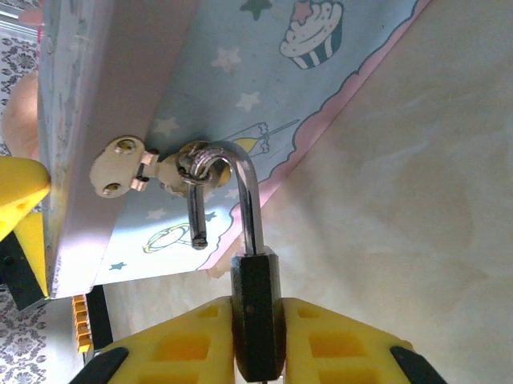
Q1. How much approach distance remains between the fingertips and the silvery shackle at 247,188 in cm?
A1. 0.7 centimeters

Q2. Measured only along the gripper's pointing direction, how far away from the fingertips is the pale blue cartoon tin at 264,72 in cm?
A2. 1.6 centimeters

Q3. tcp to the hasp at 121,167 along the approach axis, how far
(Unit: cm)
A3. 0.8 centimeters

Q4. In tool terms, how much left/right and up/down until the tool tip points at the padlock at 255,280 in cm?
A4. left 0.1 centimeters; up 1.9 centimeters

Q5. Verify: TCP axis passes within 2 centimeters of the silvery shackle at 247,188.
[a] Yes [b] No
A5. [b] No

